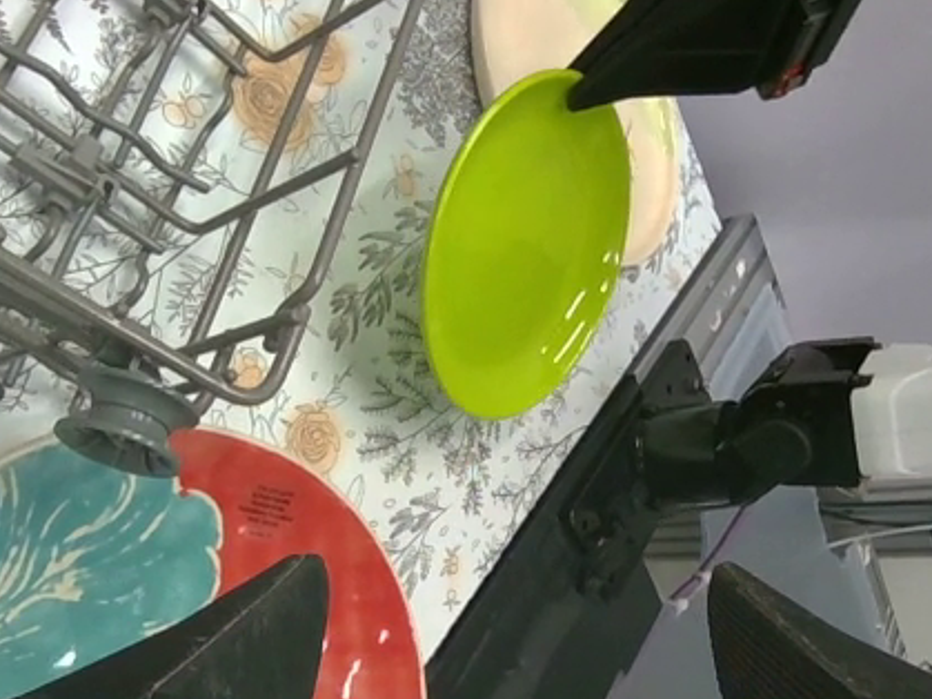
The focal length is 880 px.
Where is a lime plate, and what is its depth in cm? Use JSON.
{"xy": [532, 203], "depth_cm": 39.0}
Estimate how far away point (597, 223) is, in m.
0.419
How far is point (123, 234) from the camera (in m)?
0.290
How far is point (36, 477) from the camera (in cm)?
24.8
